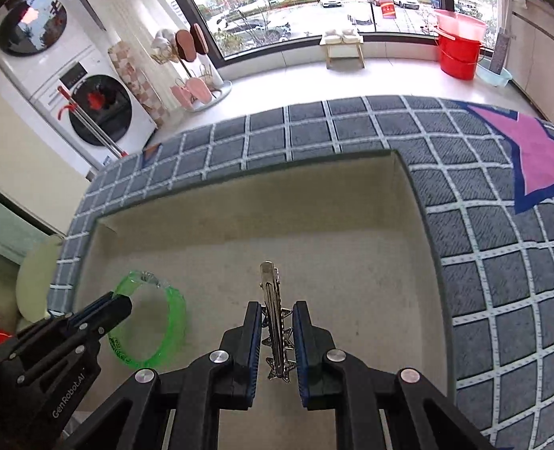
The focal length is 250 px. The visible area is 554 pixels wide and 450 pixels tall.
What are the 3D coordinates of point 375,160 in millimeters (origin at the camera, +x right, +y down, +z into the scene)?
(64, -43, 147)

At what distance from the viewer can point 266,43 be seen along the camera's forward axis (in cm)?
146.7

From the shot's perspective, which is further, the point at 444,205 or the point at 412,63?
the point at 412,63

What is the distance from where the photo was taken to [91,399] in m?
0.139

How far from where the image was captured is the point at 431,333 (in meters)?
0.101

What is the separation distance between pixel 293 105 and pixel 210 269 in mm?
198

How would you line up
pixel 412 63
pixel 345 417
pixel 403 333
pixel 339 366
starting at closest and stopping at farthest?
pixel 345 417, pixel 339 366, pixel 403 333, pixel 412 63

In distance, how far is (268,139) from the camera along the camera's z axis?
23.3cm

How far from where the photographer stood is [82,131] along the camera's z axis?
0.976 meters

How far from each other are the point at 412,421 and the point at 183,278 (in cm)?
17.5

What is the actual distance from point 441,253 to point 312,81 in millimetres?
1504

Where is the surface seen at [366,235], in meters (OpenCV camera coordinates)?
(0.059, 0.006, 0.153)

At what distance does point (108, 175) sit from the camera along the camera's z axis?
1.061 feet

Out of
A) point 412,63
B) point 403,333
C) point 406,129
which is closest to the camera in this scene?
point 403,333

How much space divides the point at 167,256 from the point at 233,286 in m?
0.073

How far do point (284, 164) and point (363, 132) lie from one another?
0.313 ft

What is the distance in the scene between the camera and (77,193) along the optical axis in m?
0.770

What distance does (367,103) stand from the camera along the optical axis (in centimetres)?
22.4

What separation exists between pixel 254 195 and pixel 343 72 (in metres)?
1.559

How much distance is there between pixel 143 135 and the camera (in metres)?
1.464

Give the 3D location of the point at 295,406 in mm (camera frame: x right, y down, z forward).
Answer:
(11, 102, 110)

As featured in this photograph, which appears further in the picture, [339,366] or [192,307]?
[192,307]

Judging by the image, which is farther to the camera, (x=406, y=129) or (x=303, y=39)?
(x=303, y=39)
